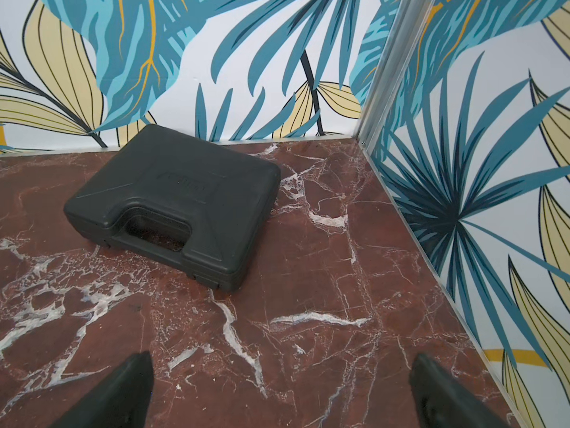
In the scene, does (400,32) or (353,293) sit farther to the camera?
(400,32)

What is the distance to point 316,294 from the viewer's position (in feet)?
1.192

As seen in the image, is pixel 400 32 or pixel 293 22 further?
pixel 400 32

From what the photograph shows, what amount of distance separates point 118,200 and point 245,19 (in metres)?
0.311

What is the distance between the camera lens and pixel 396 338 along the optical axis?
344 mm

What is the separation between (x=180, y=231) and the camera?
1.100ft

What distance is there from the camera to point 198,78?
1.482 ft

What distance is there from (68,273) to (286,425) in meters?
0.313

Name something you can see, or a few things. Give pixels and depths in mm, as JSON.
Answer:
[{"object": "handle cut-out", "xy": [157, 231], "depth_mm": 348}]

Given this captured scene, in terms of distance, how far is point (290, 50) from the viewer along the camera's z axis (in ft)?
1.501

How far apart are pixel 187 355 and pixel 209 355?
24mm

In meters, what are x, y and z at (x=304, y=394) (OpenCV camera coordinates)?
(0.021, 0.183, 0.294)

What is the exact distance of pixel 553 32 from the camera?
283 mm

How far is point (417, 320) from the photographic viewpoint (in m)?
0.362

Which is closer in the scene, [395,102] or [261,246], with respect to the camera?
[261,246]

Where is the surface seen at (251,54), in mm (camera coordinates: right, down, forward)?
(-56, -249, 447)

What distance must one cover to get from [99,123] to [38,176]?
0.124m

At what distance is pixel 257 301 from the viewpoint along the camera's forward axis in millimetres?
347
